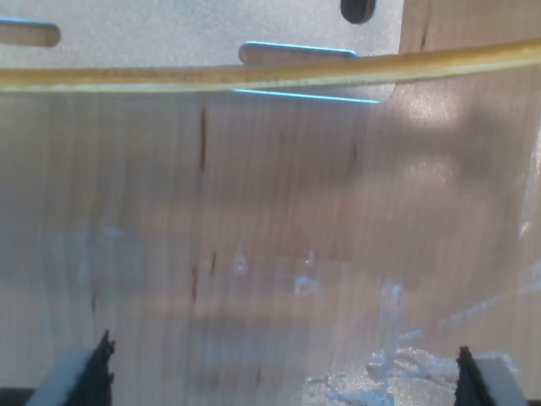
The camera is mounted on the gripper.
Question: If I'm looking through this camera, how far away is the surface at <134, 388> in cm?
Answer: 17.2

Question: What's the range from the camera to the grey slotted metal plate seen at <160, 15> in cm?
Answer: 15.3

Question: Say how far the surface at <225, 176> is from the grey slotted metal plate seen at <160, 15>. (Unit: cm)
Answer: 4.3

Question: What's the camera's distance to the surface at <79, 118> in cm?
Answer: 16.1

